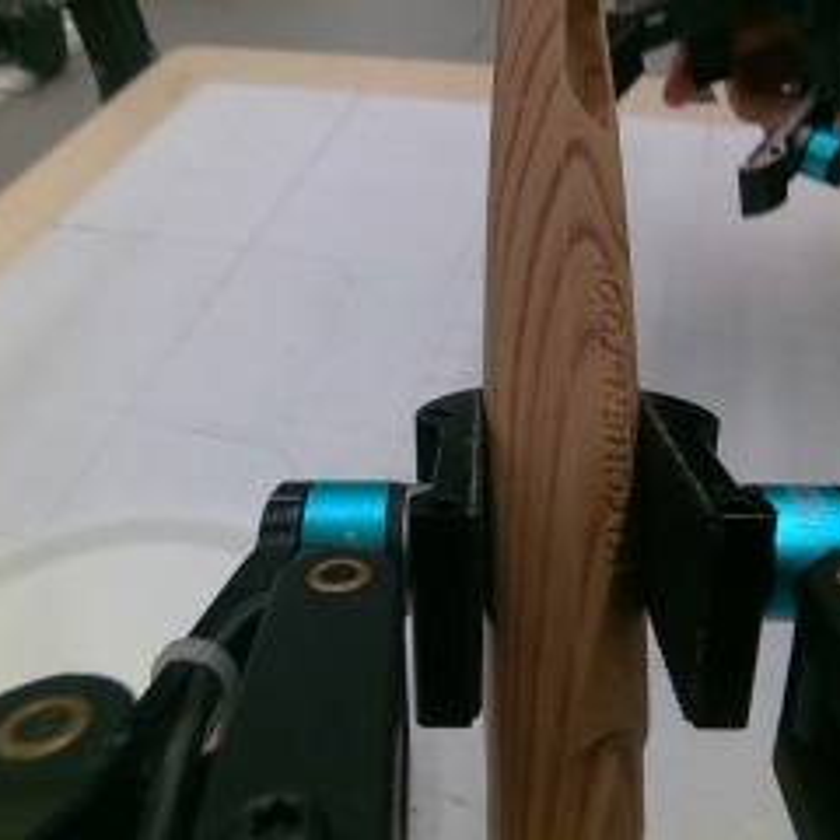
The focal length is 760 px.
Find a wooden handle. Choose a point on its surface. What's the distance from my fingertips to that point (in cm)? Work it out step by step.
Where the fingertips would meet: at (551, 470), depth ≈ 11.4 cm
Wooden handle: at (565, 712), depth ≈ 8.5 cm
Ahead = object depth - fingertip depth = 8.5 - 11.4 = -2.9 cm
Right of the fingertips ≈ -0.1 cm
Down from the fingertips ≈ 2.5 cm
Straight-line distance = √(ahead² + right² + down²) = √((-2.9)² + (-0.1)² + 2.5²) = 3.8 cm
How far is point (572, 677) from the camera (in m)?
0.09
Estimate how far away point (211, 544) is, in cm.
29.3
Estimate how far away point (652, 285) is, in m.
0.41
